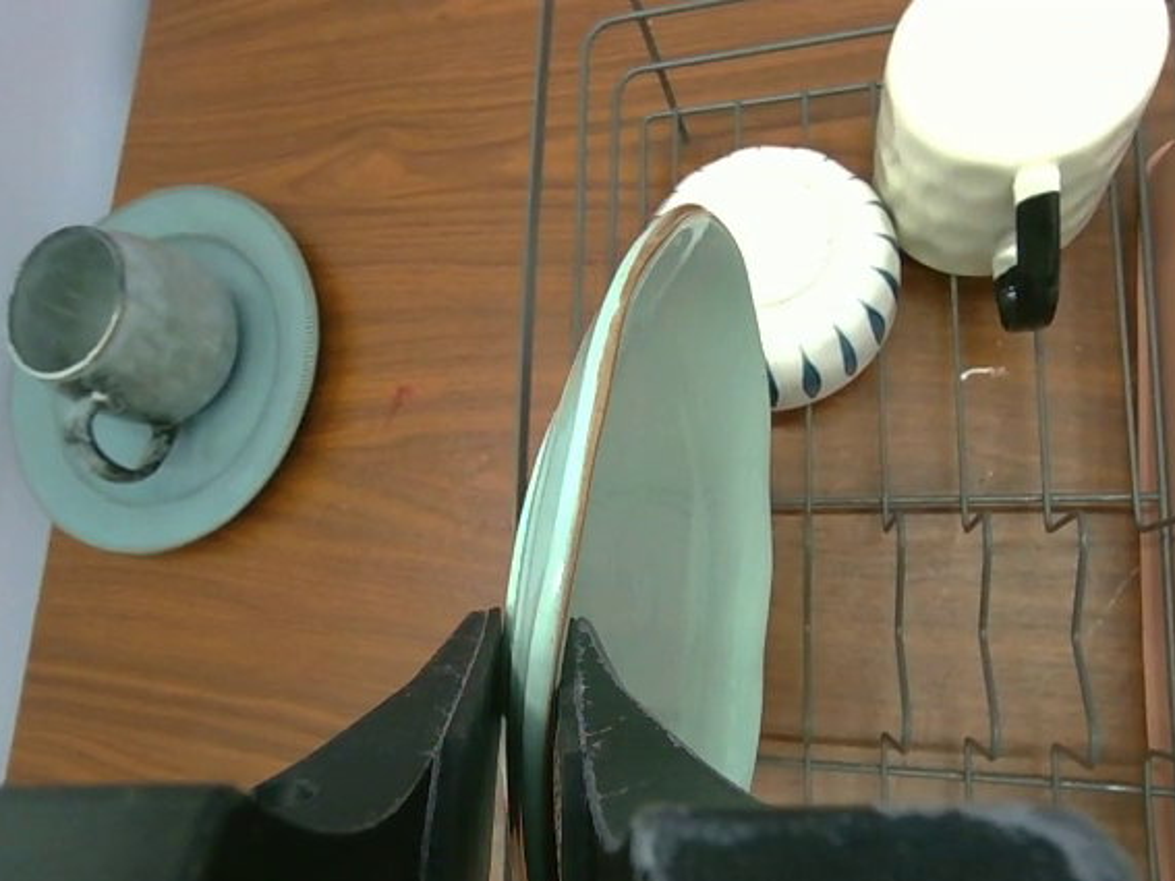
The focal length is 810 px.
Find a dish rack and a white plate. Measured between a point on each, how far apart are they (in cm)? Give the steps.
Dish rack: at (968, 508), depth ≈ 34.4 cm
White plate: at (807, 222), depth ≈ 30.6 cm
Difference in the image plane ≈ 13.5 cm
Depth difference = 34.4 - 30.6 = 3.8 cm
Distance = sqrt(difference in the image plane^2 + depth difference^2) = sqrt(13.5^2 + 3.8^2) = 14.0 cm
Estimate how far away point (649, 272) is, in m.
0.16
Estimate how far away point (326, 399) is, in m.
0.45
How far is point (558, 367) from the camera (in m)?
0.41
